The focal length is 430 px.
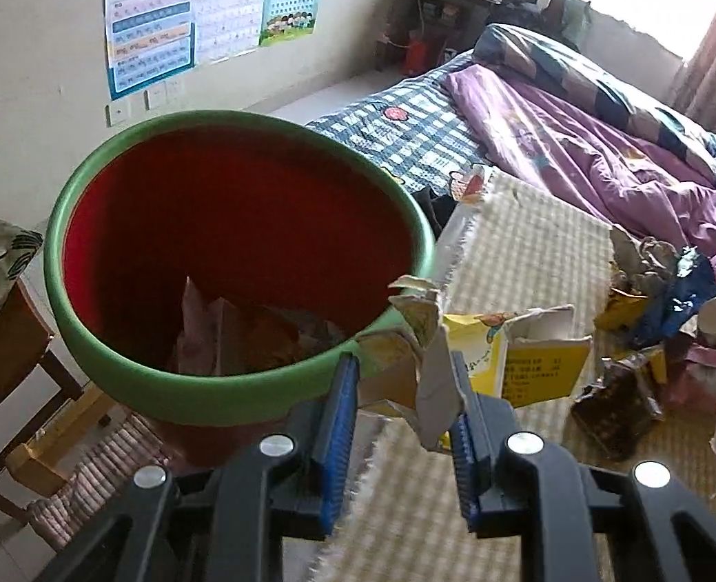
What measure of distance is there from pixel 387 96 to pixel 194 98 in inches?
33.15

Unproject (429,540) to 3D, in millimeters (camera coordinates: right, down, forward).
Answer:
(33, 129, 189)

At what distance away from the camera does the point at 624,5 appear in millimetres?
1824

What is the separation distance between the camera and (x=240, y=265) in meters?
0.39

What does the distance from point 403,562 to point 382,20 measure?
287.3cm

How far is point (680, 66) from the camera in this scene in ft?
6.02

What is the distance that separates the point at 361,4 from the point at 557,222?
232.0 cm

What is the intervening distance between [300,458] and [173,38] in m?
1.64

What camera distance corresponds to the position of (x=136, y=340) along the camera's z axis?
31.8 centimetres

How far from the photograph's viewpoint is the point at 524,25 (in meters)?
2.03

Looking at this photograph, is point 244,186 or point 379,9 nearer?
point 244,186

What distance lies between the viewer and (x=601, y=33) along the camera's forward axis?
2021 mm

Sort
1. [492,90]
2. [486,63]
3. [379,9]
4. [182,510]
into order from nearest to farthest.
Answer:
[182,510] → [492,90] → [486,63] → [379,9]

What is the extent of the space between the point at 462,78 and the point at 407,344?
1526 mm

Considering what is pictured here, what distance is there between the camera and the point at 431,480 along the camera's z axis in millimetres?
211

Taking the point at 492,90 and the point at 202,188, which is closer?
the point at 202,188

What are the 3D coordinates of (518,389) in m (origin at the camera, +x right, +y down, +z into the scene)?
(0.059, 0.038, 0.147)

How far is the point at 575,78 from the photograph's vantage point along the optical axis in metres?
1.37

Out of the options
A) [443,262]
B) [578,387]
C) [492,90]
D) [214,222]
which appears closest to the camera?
[578,387]

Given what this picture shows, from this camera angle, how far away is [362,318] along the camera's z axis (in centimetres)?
33.3

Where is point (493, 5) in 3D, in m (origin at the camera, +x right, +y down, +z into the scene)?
(0.780, -1.715, 2.046)

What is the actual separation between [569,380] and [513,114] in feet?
4.37

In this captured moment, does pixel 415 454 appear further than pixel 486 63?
No
